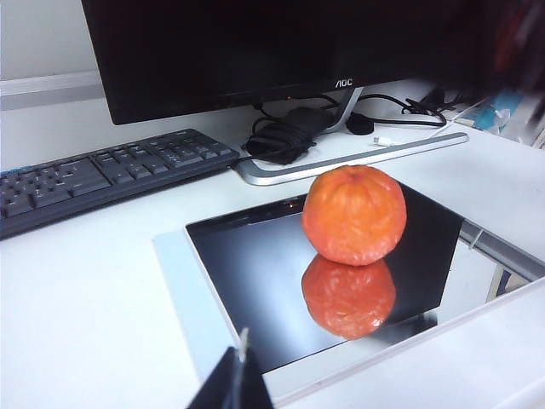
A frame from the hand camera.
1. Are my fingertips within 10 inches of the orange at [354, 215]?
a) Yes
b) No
a
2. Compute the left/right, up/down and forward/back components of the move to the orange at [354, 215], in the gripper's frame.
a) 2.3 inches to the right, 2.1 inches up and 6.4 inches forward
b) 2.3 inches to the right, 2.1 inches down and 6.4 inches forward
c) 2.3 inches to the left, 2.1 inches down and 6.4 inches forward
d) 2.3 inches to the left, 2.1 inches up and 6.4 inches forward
b
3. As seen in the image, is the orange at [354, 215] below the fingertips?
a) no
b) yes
a
